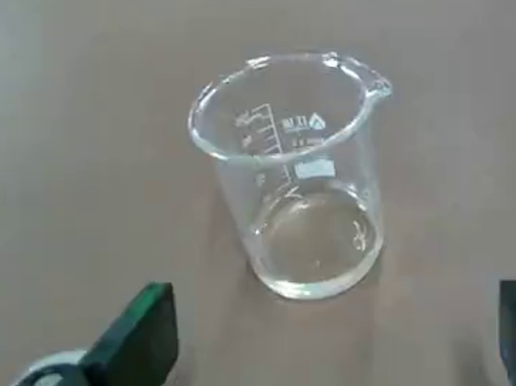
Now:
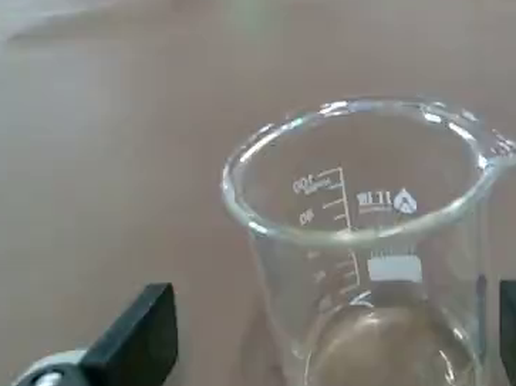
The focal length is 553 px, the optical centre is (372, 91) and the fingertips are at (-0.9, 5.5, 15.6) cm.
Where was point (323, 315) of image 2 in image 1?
[267, 206]
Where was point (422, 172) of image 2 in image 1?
[326, 101]
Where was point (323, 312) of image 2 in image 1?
[267, 204]
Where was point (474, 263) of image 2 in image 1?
[370, 158]
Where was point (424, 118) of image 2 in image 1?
[324, 64]
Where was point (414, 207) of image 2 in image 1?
[323, 125]
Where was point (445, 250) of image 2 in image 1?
[348, 153]
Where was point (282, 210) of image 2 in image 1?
[231, 141]
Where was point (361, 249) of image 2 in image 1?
[290, 162]
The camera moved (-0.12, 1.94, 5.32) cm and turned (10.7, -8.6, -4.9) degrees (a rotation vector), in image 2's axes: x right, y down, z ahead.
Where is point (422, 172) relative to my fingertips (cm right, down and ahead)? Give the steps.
Match in image 1: (326, 101)
Lens distortion: small
With the camera's turn undone = (326, 101) rotated by (-10.7, 8.6, 4.9) degrees = (404, 205)
Shift in y = 205 - 172 = 33 px
Pixels from centre = 205 - 91 = 114 px
Depth = (focal length * move down - pixels from centre * move ahead) / shift = (553 * 1.94 - 114 * 5.32) / 33 = (1072.82 - 606.48) / 33 = 466.34 / 33 = 14.1 cm
Right of the camera = (x - centre x) * depth / focal length = (422 - 372) * 14.1 / 553 = 1.3 cm
Down from the camera = (y - centre y) * depth / focal length = (172 - 91) * 14.1 / 553 = 2.1 cm
From the fingertips = (right, down, depth) - fingertips = (1.3, 2.1, 14.1) - (-0.9, 5.5, 15.6) = (2.2, -3.4, -1.5) cm
Between the fingers? no
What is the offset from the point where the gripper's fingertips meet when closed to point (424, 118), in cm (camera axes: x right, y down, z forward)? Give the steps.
Match in image 1: (324, 64)
Lens distortion: small
With the camera's turn undone = (324, 64) rotated by (-10.7, 8.6, 4.9) degrees = (405, 167)
Shift in y = 167 - 118 = 49 px
Pixels from centre = 167 - 91 = 76 px
Depth = (focal length * move down - pixels from centre * move ahead) / shift = (553 * 1.94 - 76 * 5.32) / 49 = (1072.82 - 404.32) / 49 = 668.5 / 49 = 13.6 cm
Right of the camera = (x - centre x) * depth / focal length = (424 - 372) * 13.6 / 553 = 1.3 cm
Down from the camera = (y - centre y) * depth / focal length = (118 - 91) * 13.6 / 553 = 0.7 cm
From the fingertips = (right, down, depth) - fingertips = (1.3, 0.7, 13.6) - (-0.9, 5.5, 15.6) = (2.2, -4.8, -2.0) cm
Between the fingers? no
